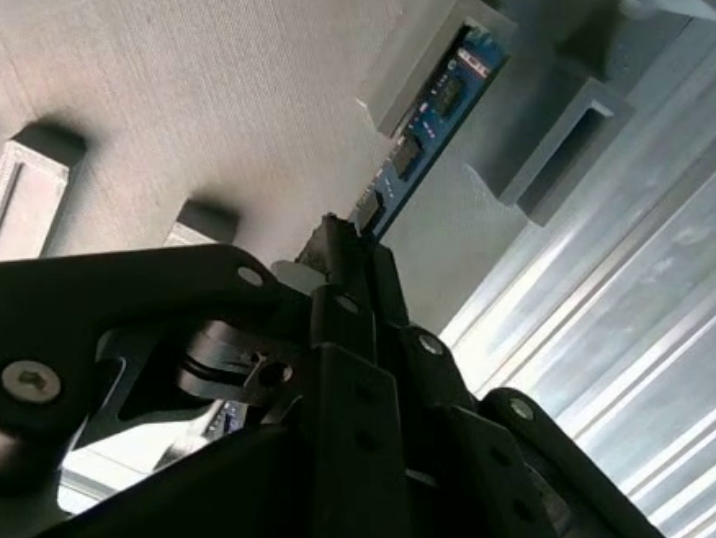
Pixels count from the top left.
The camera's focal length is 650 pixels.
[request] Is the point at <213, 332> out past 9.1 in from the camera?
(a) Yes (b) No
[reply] (b) No
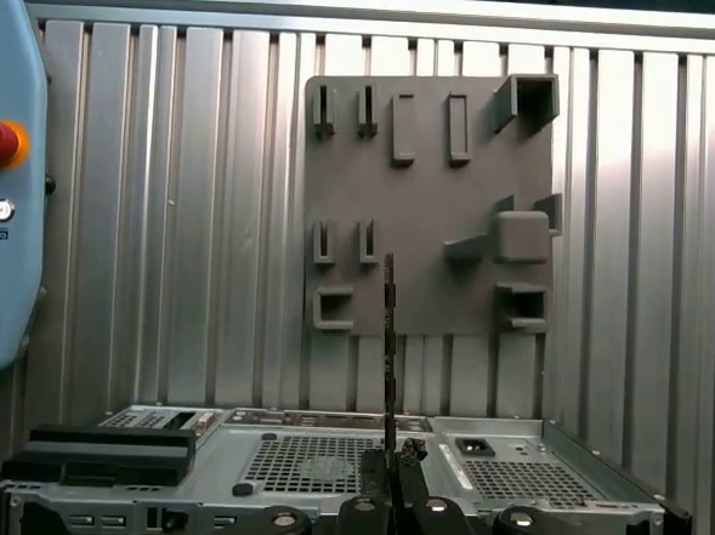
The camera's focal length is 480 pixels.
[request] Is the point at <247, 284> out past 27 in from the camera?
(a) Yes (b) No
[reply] (b) No
